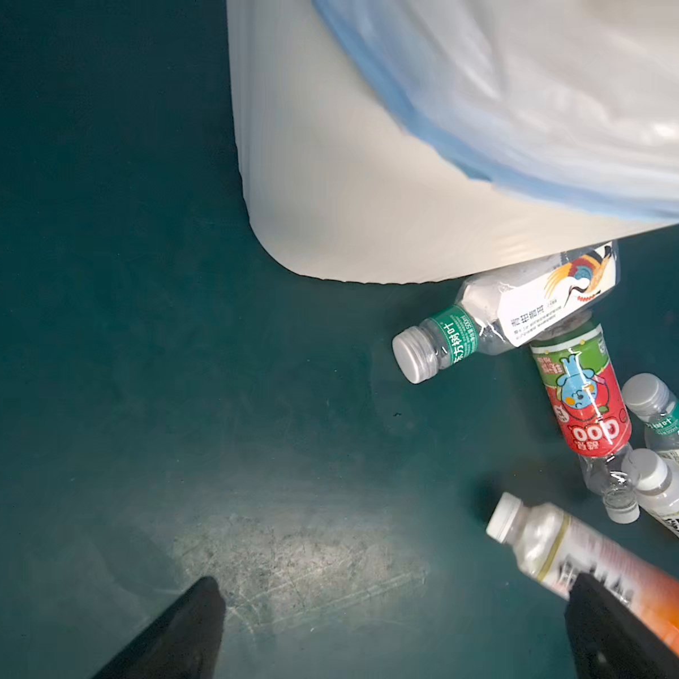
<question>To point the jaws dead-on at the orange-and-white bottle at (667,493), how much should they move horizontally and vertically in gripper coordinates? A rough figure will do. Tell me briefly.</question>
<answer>Move 0.29 meters right and 0.21 meters down.</answer>
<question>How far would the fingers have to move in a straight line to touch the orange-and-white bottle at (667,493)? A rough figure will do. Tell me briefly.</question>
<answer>Around 0.42 meters to the orange-and-white bottle at (667,493).</answer>
